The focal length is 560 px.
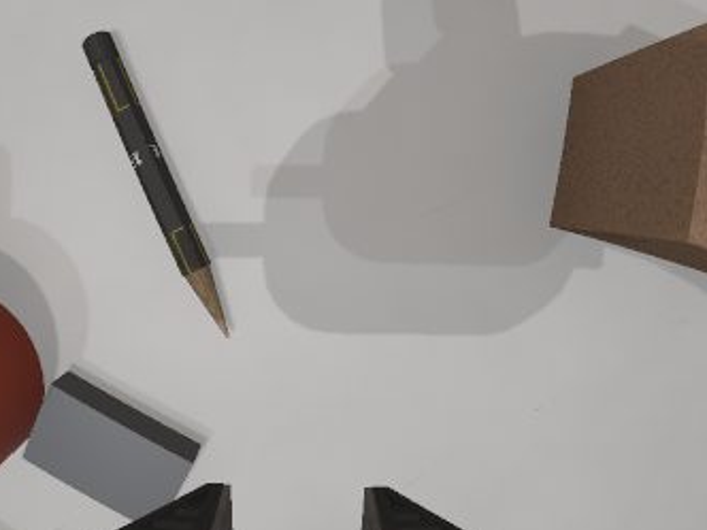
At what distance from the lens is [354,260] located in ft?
0.619

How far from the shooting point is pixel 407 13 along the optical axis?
7.17 inches

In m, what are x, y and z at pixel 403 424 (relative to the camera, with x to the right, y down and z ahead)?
(0.019, 0.057, 0.196)

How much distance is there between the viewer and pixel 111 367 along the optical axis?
0.183m

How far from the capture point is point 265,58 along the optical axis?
179 mm

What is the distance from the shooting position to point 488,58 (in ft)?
0.612

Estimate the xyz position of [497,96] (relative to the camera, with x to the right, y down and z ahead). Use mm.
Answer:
(51, -59, 188)

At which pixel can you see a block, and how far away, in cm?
(109, 448), 16.9 cm

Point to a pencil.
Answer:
(152, 171)

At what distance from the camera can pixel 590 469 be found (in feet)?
0.680

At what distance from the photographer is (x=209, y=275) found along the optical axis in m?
0.177

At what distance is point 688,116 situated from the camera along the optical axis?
12.0cm
